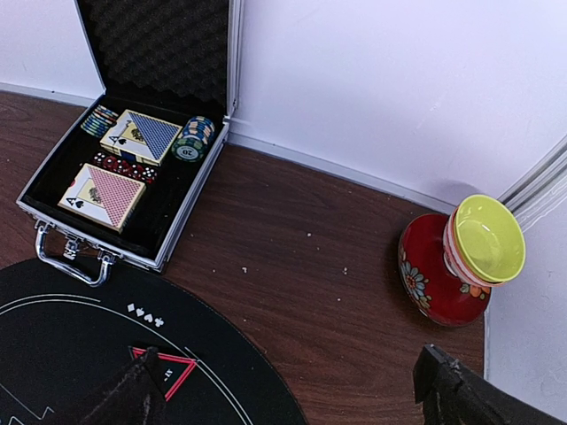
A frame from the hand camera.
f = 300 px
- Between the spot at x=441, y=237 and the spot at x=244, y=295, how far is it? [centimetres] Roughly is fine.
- The distance is about 27 centimetres.
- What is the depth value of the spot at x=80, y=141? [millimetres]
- Roughly 320 millimetres from the viewpoint.
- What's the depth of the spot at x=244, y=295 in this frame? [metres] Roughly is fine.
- Maybe 0.30 metres.
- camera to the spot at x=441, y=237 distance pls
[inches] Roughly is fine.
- Approximately 15 inches.
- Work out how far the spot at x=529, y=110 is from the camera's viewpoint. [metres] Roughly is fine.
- Maybe 0.27 metres.
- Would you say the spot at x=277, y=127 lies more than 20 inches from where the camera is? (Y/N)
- N
